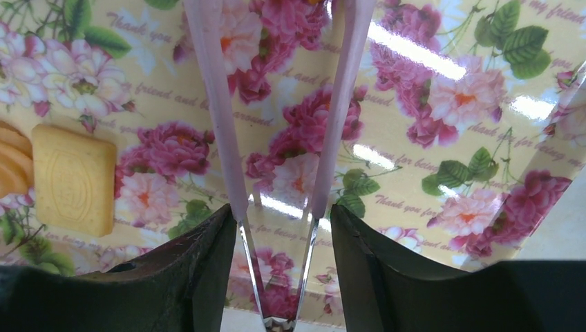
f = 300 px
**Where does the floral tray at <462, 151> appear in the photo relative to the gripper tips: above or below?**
above

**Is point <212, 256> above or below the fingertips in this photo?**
below

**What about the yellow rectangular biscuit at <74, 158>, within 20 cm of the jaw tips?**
yes

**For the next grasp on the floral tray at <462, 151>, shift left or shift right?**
right

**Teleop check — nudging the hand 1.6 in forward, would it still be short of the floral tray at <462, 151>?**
no

